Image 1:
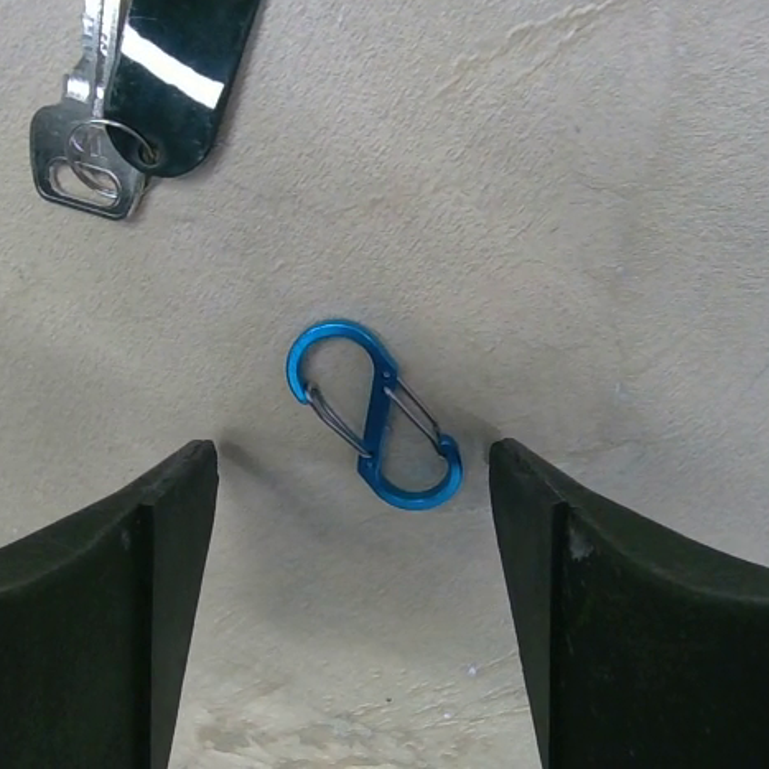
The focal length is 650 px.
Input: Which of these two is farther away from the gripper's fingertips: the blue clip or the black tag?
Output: the black tag
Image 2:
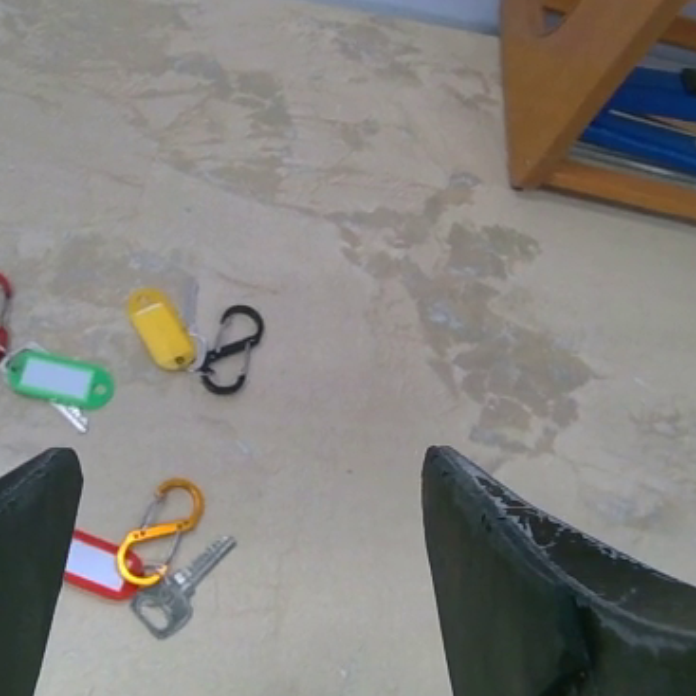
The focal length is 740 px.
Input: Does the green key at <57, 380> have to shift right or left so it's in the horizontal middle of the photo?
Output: right
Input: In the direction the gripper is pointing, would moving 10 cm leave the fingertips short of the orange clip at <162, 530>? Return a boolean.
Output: false
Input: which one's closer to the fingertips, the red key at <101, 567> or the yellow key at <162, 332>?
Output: the red key
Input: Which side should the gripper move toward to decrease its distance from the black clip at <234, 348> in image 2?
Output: left
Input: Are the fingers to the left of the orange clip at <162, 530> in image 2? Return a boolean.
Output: false
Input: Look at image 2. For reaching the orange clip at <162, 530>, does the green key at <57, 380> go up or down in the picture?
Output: down
